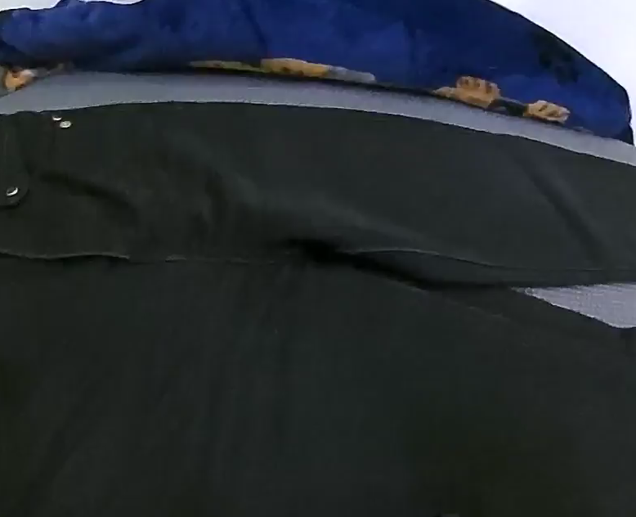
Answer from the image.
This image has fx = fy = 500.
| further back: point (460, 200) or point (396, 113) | point (396, 113) |
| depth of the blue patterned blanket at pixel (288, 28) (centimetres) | 43.8 |
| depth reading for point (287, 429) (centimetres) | 20.4 |
